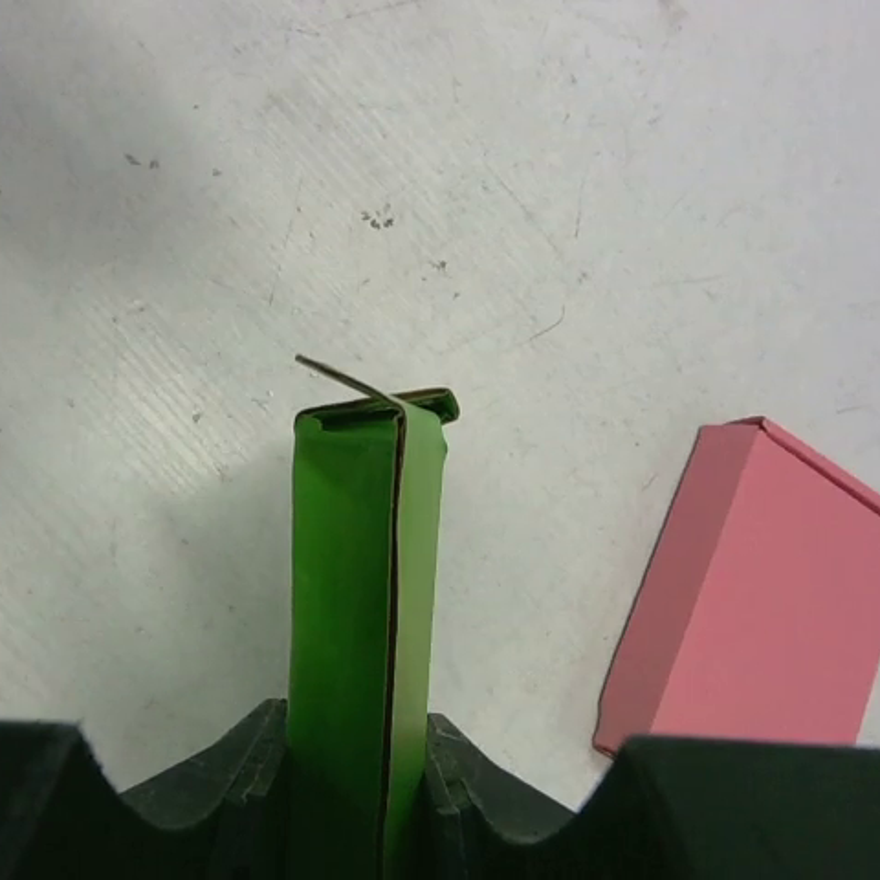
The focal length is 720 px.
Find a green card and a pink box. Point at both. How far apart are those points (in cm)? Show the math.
Green card: pixel (367, 459), depth ≈ 10.3 cm
Pink box: pixel (754, 633), depth ≈ 23.5 cm
Gap in the image plane ≈ 14.4 cm
Depth gap = 23.5 - 10.3 = 13.2 cm
Distance = √(gap in the image plane² + depth gap²) = √(14.4² + 13.2²) = 19.5 cm
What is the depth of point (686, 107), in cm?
29.0
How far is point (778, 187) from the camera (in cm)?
29.9
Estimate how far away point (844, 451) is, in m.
0.29
